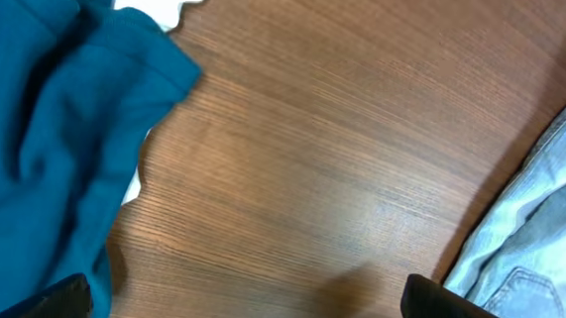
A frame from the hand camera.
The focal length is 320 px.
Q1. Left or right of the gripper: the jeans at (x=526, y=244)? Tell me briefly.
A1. From what I can see, right.

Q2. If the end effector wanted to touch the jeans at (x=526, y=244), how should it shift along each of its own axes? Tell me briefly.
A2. Go 0.283 m right, 0.133 m down and 0.191 m forward.

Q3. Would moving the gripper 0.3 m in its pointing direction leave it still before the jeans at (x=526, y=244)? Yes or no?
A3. No

